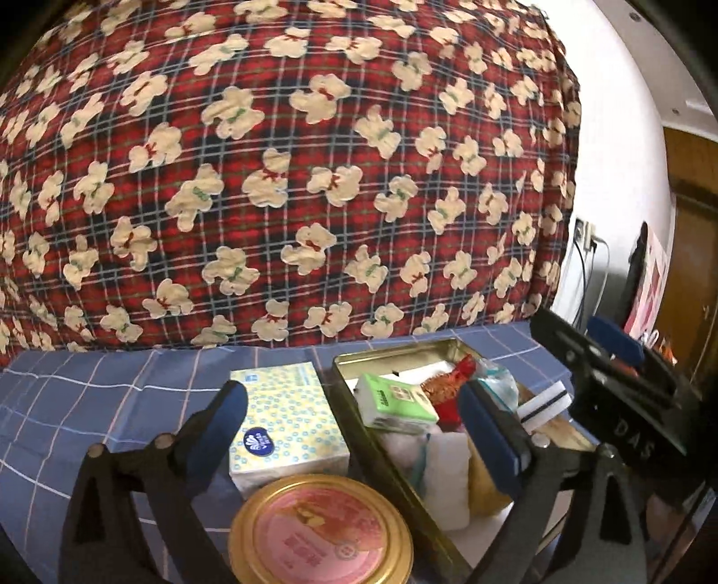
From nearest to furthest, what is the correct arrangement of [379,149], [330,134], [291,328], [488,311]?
1. [330,134]
2. [379,149]
3. [291,328]
4. [488,311]

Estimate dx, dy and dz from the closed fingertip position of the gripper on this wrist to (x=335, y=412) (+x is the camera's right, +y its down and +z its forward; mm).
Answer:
(-17, 83, 161)

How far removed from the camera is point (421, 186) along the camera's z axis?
1.264 ft

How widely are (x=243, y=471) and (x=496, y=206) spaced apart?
536 millimetres

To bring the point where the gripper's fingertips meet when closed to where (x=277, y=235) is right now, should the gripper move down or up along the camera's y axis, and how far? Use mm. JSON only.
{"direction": "up", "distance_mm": 127}

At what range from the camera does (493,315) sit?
550mm

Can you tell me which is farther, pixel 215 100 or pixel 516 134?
pixel 516 134

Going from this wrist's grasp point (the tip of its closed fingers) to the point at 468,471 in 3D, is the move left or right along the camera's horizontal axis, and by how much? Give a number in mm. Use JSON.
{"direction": "right", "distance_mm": 90}

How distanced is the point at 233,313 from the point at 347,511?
12.00 inches

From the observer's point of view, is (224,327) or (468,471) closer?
(468,471)

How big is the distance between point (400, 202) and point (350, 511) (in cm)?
38.1

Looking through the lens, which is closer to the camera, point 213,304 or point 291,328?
point 213,304

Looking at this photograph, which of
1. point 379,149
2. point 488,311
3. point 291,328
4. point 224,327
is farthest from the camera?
point 488,311

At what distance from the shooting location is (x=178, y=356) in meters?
0.340

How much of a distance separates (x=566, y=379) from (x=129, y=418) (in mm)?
650

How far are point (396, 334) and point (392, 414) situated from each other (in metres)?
0.288

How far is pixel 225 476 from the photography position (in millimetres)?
193

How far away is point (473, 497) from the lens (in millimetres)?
157

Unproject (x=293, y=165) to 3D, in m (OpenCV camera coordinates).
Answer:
(-0.072, -0.176, 0.303)

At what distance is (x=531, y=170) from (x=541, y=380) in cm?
43.3

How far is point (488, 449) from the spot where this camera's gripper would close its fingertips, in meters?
0.073

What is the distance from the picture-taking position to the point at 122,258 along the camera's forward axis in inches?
10.39

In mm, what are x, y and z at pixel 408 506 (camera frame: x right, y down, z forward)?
(40, 140, 154)

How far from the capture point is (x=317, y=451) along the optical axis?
184 mm

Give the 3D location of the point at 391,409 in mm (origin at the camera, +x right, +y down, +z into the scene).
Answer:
(31, 80, 205)

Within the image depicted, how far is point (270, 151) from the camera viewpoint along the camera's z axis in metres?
0.283

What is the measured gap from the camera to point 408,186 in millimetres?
372
